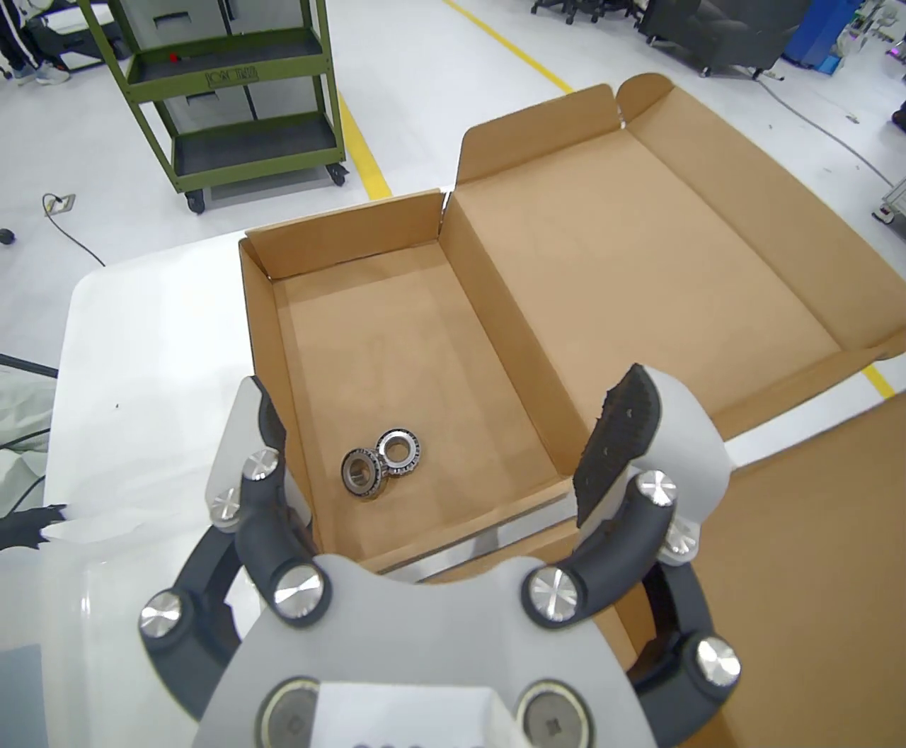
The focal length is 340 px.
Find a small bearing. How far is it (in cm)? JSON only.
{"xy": [398, 437], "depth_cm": 28.0}
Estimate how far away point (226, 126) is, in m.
1.339
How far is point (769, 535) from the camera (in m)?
0.167
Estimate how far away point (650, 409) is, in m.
0.083
